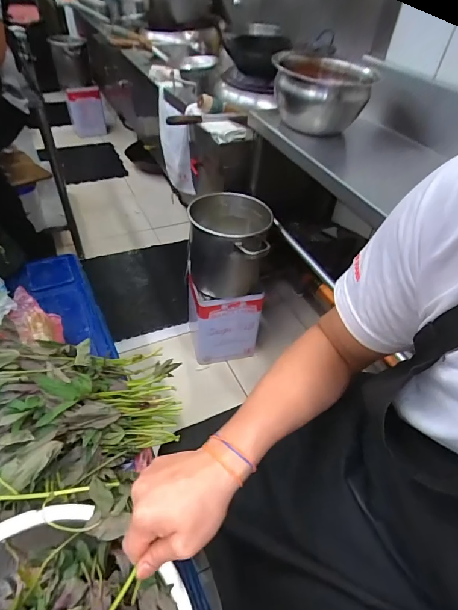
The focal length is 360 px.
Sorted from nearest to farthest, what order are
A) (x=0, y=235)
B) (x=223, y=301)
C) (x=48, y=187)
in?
(x=0, y=235) < (x=223, y=301) < (x=48, y=187)

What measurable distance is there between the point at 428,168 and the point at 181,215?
1.215 m

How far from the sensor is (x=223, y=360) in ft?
4.814

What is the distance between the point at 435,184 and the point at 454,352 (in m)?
0.133

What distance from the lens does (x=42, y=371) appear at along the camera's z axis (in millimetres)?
623

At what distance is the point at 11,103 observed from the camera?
0.966 meters

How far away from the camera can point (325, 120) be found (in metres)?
0.975

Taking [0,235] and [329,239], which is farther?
[329,239]

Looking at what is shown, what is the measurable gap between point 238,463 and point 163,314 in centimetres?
130.3

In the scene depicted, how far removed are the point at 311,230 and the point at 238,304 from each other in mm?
469

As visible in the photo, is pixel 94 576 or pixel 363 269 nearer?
pixel 363 269

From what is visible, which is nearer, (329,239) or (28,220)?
(329,239)

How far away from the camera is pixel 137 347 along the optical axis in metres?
1.474

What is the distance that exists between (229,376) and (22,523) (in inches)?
38.93

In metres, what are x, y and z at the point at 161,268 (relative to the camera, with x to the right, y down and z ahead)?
(-0.346, -0.189, 1.846)

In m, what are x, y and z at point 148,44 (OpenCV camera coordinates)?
(-0.423, -1.374, 1.903)

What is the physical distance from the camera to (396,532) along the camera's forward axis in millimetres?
369

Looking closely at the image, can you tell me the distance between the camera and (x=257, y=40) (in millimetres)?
1501

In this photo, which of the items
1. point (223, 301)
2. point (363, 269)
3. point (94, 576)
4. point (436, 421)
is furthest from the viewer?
point (223, 301)

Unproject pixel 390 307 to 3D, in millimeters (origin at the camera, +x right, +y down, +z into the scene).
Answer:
(157, 3, 352)

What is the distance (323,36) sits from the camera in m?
1.523

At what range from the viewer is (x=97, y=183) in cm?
230.3

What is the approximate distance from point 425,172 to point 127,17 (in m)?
1.960
